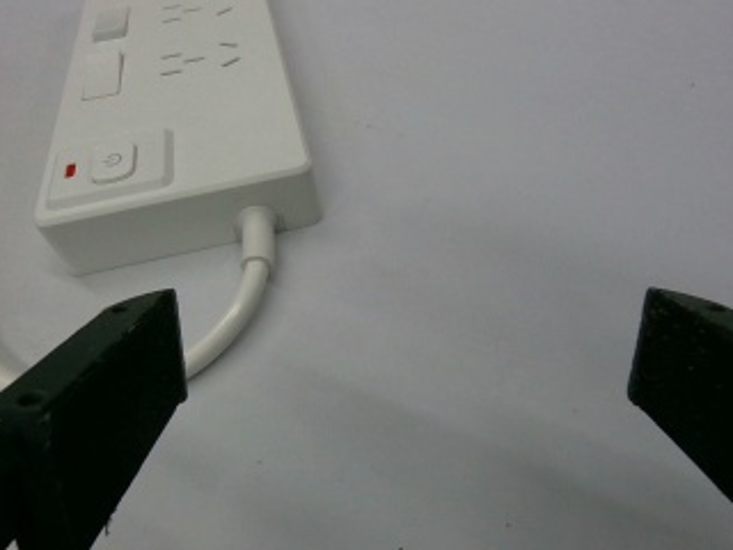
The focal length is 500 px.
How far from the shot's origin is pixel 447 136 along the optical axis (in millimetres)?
197

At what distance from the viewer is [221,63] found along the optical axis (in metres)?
0.192

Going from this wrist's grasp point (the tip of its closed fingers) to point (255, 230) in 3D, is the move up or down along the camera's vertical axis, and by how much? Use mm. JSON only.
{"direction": "up", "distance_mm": 20}

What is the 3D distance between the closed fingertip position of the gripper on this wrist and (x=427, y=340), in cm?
3.4

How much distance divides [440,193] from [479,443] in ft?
0.292

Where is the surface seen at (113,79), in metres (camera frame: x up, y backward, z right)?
(0.075, -0.189, -0.097)

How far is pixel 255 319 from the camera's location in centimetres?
15.0

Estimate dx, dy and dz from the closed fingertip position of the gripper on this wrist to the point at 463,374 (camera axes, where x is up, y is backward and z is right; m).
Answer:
(-0.021, -0.024, 0.019)

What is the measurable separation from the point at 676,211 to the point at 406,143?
9.8cm

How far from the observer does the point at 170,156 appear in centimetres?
15.9

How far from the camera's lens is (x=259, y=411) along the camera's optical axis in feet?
0.435

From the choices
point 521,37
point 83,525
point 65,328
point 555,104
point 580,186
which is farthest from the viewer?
point 521,37

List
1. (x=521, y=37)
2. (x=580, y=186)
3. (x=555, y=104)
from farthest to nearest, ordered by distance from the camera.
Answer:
(x=521, y=37) > (x=555, y=104) > (x=580, y=186)

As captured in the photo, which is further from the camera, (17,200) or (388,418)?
(17,200)

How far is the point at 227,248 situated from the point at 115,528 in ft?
0.285

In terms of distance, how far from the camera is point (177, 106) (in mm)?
176

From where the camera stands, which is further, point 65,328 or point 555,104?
point 555,104

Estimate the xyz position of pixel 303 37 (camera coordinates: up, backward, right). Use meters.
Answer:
(0.120, -0.250, -0.032)

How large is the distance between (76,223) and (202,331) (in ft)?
0.164

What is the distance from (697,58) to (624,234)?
11.8 centimetres

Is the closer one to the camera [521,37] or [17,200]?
[17,200]

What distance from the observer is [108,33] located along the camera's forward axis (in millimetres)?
211

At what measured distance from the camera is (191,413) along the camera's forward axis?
13.3 centimetres

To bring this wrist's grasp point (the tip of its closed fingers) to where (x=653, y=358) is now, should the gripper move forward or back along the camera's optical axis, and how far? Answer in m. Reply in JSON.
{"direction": "back", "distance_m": 0.025}

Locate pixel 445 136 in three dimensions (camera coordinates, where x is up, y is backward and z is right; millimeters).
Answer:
(55, -197, 31)

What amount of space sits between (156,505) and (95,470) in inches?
2.51

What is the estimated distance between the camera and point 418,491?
11.9 centimetres
